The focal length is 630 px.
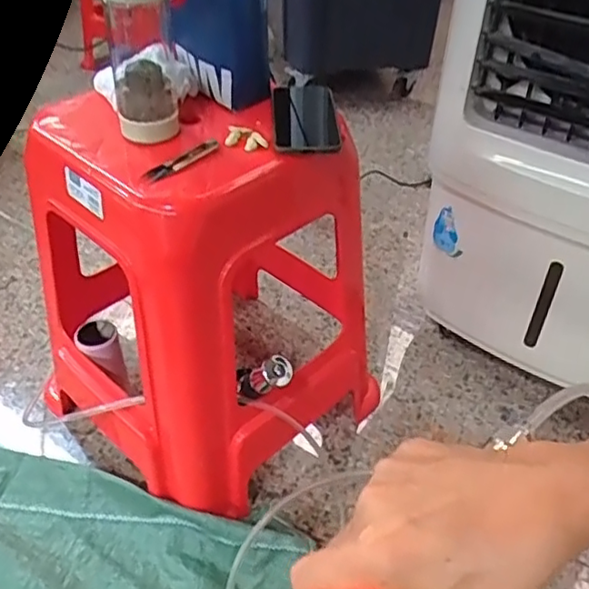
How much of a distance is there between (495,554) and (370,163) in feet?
4.657

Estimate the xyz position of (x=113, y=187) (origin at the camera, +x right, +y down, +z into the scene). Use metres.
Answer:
(-0.188, -0.111, 0.652)

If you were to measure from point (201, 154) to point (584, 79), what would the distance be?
1.500 feet

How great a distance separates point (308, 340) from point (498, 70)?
573mm

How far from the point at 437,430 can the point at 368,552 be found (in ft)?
2.578

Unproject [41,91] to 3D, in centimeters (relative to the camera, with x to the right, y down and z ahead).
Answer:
(-80.5, -64.6, 200.2)

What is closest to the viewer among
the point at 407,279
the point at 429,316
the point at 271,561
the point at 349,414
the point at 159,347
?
the point at 159,347

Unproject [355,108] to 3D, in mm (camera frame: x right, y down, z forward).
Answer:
(177, -536, 1816)

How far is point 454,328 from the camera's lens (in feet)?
3.573

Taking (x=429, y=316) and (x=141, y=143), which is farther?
(x=429, y=316)

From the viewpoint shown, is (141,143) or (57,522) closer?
(141,143)

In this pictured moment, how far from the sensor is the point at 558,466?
27.9 centimetres

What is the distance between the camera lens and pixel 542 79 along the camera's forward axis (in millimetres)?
777

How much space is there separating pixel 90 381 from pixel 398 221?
2.742ft

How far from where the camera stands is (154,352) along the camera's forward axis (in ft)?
2.326

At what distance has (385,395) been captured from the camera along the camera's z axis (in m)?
1.058

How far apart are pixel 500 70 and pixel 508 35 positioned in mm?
41

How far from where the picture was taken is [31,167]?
75.0 centimetres

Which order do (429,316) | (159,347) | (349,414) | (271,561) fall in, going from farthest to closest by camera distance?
(429,316) → (349,414) → (271,561) → (159,347)

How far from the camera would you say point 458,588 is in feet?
0.844

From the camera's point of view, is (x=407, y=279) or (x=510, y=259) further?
(x=407, y=279)

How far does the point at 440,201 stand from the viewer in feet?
3.140

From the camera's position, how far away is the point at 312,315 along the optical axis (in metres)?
1.205
